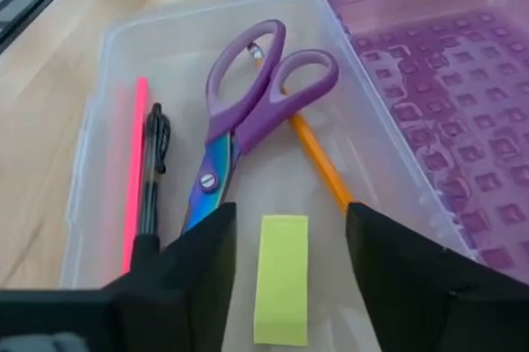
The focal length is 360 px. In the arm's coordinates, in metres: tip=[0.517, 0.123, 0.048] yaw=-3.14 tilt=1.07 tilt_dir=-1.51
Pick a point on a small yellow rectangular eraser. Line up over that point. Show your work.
Small yellow rectangular eraser: at (282, 279)
Where the gripper would land: (294, 267)
Error right in the picture ~ -0.005 m
Error up in the picture ~ -0.004 m
Picture right, in the arm's axes = (cos(yaw), sin(yaw)) = (cos(-3.14), sin(-3.14)) = (-1.000, -0.002)
Picture up, in the arm's axes = (-sin(yaw), cos(yaw)) = (0.002, -1.000)
Move = error right * picture right + error up * picture up = -0.005 * (-1.000, -0.002) + (-0.004) * (0.002, -1.000) = (0.005, 0.004) m
Target = tip + move = (0.517, 0.123) + (0.005, 0.004) = (0.522, 0.127) m
Length of the move = sqrt(0.005**2 + 0.004**2) = 0.006 m
Already lined up (within 0.02 m)? 0.006 < 0.02, so yes
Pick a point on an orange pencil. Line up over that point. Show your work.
Orange pencil: at (326, 174)
Where the gripper would land: (294, 267)
Error right in the picture ~ 0.018 m
Error up in the picture ~ 0.044 m
Picture right, in the arm's axes = (cos(yaw), sin(yaw)) = (cos(-3.14), sin(-3.14)) = (-1.000, -0.002)
Picture up, in the arm's axes = (-sin(yaw), cos(yaw)) = (0.002, -1.000)
Move = error right * picture right + error up * picture up = 0.018 * (-1.000, -0.002) + 0.044 * (0.002, -1.000) = (-0.018, -0.044) m
Target = tip + move = (0.517, 0.123) + (-0.018, -0.044) = (0.499, 0.079) m
Length of the move = sqrt((-0.018)**2 + (-0.044)**2) = 0.048 m
Already lined up (within 0.02 m)? 0.048 >= 0.02, so no
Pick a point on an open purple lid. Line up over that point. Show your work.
Open purple lid: at (467, 97)
Where the gripper would land: (294, 267)
Error right in the picture ~ 0.101 m
Error up in the picture ~ 0.096 m
Picture right, in the arm's axes = (cos(yaw), sin(yaw)) = (cos(-3.14), sin(-3.14)) = (-1.000, -0.002)
Picture up, in the arm's axes = (-sin(yaw), cos(yaw)) = (0.002, -1.000)
Move = error right * picture right + error up * picture up = 0.101 * (-1.000, -0.002) + 0.096 * (0.002, -1.000) = (-0.101, -0.096) m
Target = tip + move = (0.517, 0.123) + (-0.101, -0.096) = (0.416, 0.027) m
Length of the move = sqrt((-0.101)**2 + (-0.096)**2) = 0.139 m
Already lined up (within 0.02 m)? 0.139 >= 0.02, so no
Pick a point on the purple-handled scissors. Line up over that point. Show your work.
Purple-handled scissors: at (237, 108)
Where the gripper would land: (294, 267)
Error right in the picture ~ -0.024 m
Error up in the picture ~ 0.081 m
Picture right, in the arm's axes = (cos(yaw), sin(yaw)) = (cos(-3.14), sin(-3.14)) = (-1.000, -0.002)
Picture up, in the arm's axes = (-sin(yaw), cos(yaw)) = (0.002, -1.000)
Move = error right * picture right + error up * picture up = -0.024 * (-1.000, -0.002) + 0.081 * (0.002, -1.000) = (0.024, -0.081) m
Target = tip + move = (0.517, 0.123) + (0.024, -0.081) = (0.541, 0.042) m
Length of the move = sqrt(0.024**2 + (-0.081)**2) = 0.084 m
Already lined up (within 0.02 m)? 0.084 >= 0.02, so no
